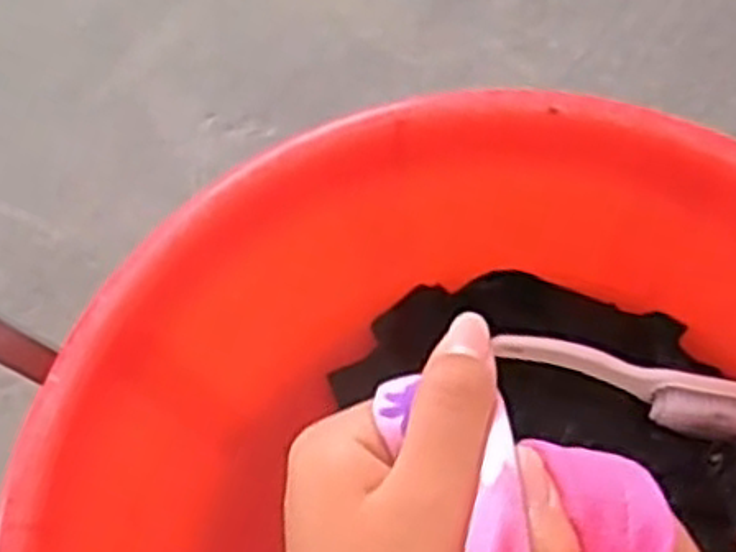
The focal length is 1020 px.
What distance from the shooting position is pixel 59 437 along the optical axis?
605mm

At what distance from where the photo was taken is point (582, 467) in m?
0.237

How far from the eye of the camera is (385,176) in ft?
2.232

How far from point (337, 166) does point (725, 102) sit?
401 mm

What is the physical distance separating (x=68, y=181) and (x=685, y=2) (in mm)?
572

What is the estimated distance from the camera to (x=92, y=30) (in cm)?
93.0

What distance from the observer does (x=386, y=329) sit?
2.557 feet

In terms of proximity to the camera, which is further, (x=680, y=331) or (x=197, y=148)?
(x=197, y=148)

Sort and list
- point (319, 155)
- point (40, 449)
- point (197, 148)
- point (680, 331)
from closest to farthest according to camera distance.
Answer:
point (40, 449), point (319, 155), point (680, 331), point (197, 148)

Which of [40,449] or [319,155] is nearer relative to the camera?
[40,449]

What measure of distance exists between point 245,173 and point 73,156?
296mm

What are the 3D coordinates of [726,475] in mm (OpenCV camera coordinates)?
(248, 138, 702)

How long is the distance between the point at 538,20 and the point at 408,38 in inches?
4.65

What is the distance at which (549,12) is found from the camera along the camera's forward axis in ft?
3.027

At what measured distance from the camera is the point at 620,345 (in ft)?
2.435

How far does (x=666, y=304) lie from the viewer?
2.469ft

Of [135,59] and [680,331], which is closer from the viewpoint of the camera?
[680,331]

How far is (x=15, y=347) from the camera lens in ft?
2.033

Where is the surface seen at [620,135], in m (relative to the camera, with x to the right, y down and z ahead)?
(0.163, -0.091, 0.658)

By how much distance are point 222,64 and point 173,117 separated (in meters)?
0.069

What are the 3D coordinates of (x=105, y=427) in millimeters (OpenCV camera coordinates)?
(-158, 92, 623)

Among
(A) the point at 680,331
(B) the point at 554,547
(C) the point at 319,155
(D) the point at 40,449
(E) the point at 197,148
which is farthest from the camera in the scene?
(E) the point at 197,148

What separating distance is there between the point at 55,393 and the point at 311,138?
0.727 feet
